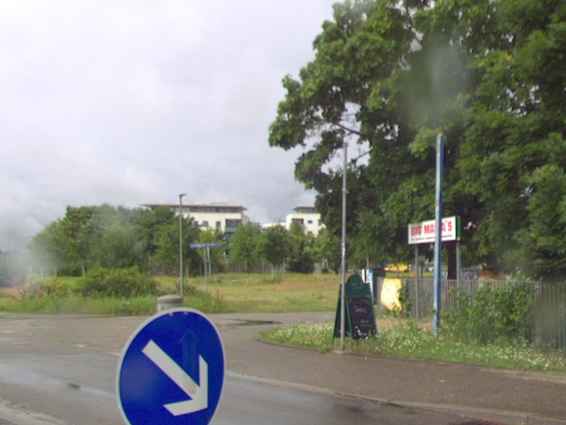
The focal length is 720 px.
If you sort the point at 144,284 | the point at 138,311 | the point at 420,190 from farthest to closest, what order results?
the point at 144,284
the point at 138,311
the point at 420,190

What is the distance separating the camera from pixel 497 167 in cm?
1078

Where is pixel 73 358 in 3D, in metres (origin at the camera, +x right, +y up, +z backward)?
(-3.86, -2.66, -13.79)

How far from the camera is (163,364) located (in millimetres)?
12989

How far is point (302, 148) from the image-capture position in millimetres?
20326

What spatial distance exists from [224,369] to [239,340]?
4.14 metres

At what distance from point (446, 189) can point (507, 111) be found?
562 cm

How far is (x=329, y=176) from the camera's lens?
2075cm

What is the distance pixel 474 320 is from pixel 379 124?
770cm

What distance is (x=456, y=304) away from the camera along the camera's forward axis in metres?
15.7

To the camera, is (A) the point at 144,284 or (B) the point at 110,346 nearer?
(B) the point at 110,346

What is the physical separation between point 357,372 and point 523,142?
13.7 ft

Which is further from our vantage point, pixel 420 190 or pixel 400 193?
pixel 400 193

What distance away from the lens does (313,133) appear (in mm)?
19406

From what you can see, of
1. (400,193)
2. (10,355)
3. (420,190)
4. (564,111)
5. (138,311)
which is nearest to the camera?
(564,111)

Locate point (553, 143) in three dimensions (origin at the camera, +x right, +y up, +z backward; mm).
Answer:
(4024, 1007, -10333)

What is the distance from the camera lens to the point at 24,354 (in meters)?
14.6

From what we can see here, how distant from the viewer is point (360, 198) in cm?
1998

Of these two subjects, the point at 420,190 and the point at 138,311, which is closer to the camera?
the point at 420,190

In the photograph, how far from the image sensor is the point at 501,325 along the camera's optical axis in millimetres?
12262

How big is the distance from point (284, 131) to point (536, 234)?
33.6ft

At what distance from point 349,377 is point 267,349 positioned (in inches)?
136

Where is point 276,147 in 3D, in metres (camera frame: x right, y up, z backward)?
(-0.12, 1.70, -19.93)
